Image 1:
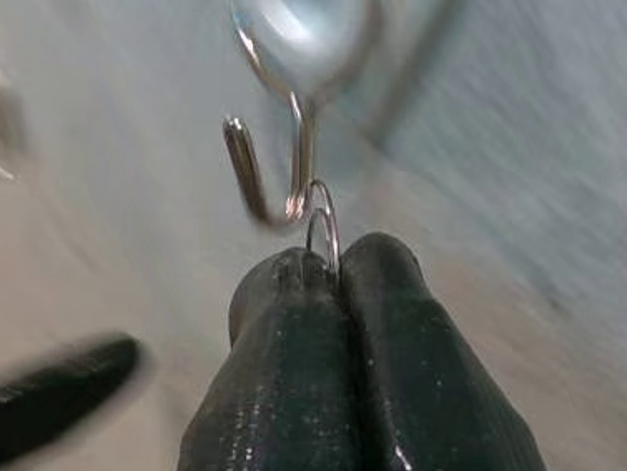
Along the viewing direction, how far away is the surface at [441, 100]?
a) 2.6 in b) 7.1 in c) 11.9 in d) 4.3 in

d) 4.3 in

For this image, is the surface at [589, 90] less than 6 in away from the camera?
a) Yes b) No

a) Yes

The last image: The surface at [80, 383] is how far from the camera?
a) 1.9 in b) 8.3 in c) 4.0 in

b) 8.3 in

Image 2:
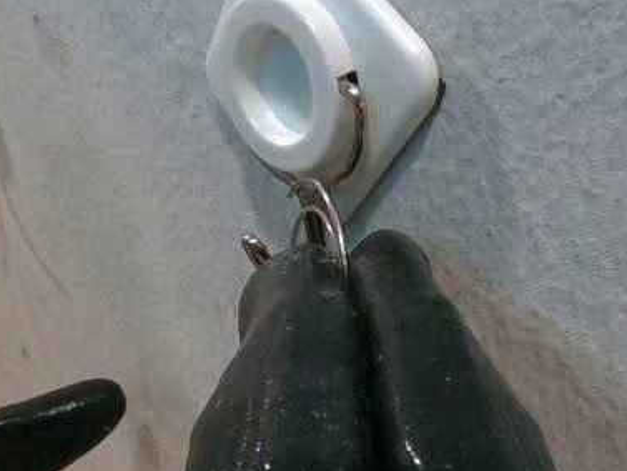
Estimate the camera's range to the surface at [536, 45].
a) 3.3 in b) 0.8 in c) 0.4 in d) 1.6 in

a) 3.3 in

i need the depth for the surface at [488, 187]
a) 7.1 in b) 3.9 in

b) 3.9 in

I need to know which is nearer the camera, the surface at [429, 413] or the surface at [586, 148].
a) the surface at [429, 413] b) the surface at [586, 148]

a) the surface at [429, 413]

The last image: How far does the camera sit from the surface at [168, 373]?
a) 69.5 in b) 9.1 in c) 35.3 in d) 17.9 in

b) 9.1 in

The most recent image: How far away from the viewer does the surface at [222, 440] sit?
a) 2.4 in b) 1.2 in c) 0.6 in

a) 2.4 in

